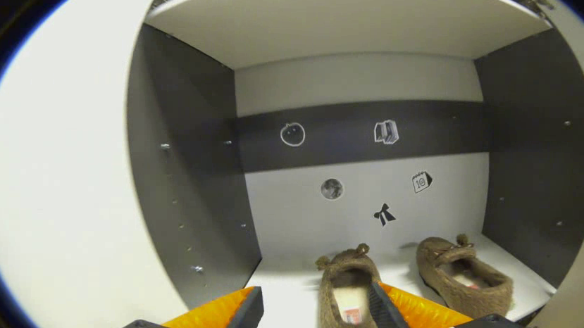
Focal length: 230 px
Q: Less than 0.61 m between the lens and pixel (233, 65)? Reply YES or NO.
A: YES
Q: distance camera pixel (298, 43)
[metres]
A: approximately 0.318 m
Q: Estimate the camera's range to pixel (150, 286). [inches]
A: approximately 5.0 in
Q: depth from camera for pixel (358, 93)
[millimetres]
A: approximately 369 mm
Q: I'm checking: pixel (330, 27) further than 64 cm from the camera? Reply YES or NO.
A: NO
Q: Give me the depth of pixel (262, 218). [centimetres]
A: approximately 41.6 cm
